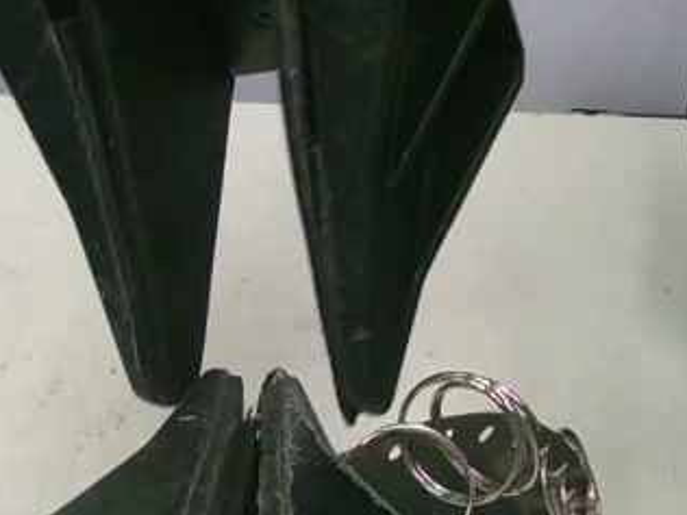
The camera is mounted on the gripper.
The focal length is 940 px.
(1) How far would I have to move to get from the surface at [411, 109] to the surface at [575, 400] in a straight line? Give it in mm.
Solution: My estimate is 387 mm.
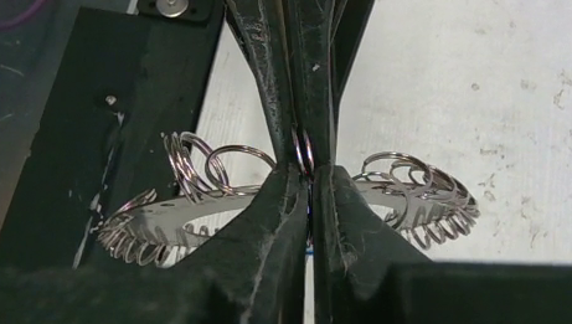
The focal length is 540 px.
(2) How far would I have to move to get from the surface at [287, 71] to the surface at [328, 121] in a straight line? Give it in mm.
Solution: My estimate is 18 mm.
